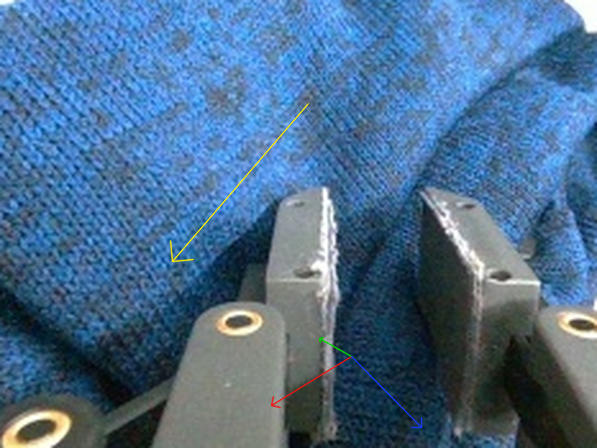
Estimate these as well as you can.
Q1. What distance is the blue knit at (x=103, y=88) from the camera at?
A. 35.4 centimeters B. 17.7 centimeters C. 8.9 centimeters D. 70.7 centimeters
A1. C

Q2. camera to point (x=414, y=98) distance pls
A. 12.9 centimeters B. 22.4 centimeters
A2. A

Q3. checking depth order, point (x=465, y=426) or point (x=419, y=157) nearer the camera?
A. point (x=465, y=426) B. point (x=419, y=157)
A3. A

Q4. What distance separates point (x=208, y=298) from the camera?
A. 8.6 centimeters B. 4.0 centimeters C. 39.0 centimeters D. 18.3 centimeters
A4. A

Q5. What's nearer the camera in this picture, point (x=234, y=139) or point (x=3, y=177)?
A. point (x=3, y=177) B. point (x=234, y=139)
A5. A

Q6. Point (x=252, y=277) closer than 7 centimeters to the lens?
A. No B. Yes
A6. A

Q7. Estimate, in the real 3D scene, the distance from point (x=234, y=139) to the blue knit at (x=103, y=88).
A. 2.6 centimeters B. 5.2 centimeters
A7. A

